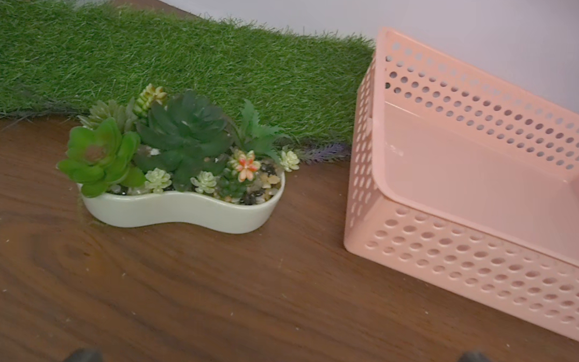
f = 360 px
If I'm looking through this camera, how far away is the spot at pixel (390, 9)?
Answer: 48.4cm.
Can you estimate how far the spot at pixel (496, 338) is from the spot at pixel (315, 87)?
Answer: 29.8cm.
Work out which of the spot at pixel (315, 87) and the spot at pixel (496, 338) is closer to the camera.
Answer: The spot at pixel (496, 338).
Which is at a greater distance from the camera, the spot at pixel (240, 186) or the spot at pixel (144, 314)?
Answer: The spot at pixel (240, 186).
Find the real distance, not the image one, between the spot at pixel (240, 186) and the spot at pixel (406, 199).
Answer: 12.6cm.
